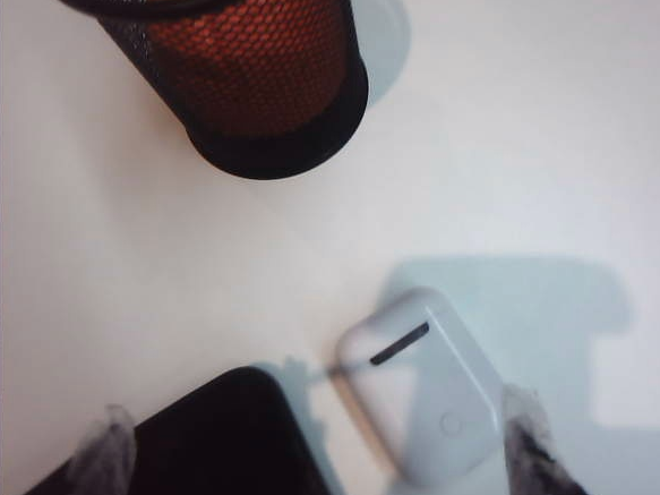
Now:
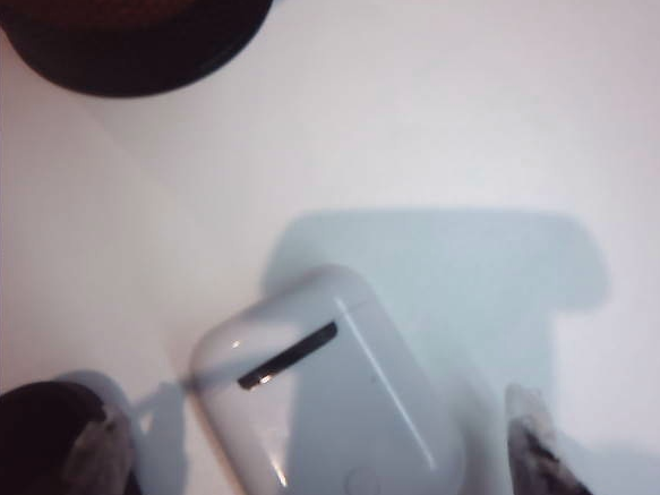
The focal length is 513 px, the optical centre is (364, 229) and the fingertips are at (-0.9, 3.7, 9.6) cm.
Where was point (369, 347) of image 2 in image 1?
[449, 338]
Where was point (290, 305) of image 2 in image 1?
[397, 313]
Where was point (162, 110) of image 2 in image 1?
[299, 185]
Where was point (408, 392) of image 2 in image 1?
[477, 368]
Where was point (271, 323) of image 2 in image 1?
[385, 325]
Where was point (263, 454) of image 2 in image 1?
[387, 407]
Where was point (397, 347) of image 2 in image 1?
[468, 338]
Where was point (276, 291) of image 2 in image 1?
[387, 305]
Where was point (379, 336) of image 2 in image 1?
[456, 332]
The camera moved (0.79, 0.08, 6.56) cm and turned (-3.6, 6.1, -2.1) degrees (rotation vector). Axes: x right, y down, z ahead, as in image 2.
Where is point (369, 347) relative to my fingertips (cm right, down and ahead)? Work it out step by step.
Match in image 1: (449, 338)
Lens distortion: small
With the camera's turn undone = (449, 338) rotated by (3.6, -6.1, 2.1) degrees = (390, 306)
Parallax in y = 306 - 347 = -41 px
Pixels from centre = 306 - 229 = 77 px
Depth = (focal length · move down - pixels from centre · move ahead) / parallax = (513 · 0.08 - 77 · 6.56) / (-41) = (41.04 - 505.12) / (-41) = -464.08 / (-41) = 11.3 cm
Right of the camera = (x - centre x) · depth / focal length = (369 - 364) · 11.3 / 513 = 0.1 cm
Down from the camera = (y - centre y) · depth / focal length = (347 - 229) · 11.3 / 513 = 2.6 cm
From the fingertips = (right, down, depth) - fingertips = (0.1, 2.6, 11.3) - (-0.9, 3.7, 9.6) = (1.0, -1.1, 1.7) cm
Between the fingers? no
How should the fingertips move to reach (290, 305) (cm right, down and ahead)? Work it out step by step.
Match in image 1: (397, 313)
Lens distortion: small
With the camera's turn undone = (397, 313) rotated by (3.6, -6.1, 2.1) degrees = (340, 280)
Parallax in x = 340 - 290 = 50 px
Pixels from centre = 340 - 364 = -24 px
Depth = (focal length · move right - pixels from centre · move ahead) / parallax = (513 · 0.79 - (-24) · 6.56) / 50 = (405.27 - (-157.44)) / 50 = 562.71 / 50 = 11.3 cm
Right of the camera = (x - centre x) · depth / focal length = (290 - 364) · 11.3 / 513 = -1.6 cm
Down from the camera = (y - centre y) · depth / focal length = (305 - 229) · 11.3 / 513 = 1.7 cm
From the fingertips = (right, down, depth) - fingertips = (-1.6, 1.7, 11.3) - (-0.9, 3.7, 9.6) = (-0.7, -2.0, 1.7) cm
Between the fingers? no
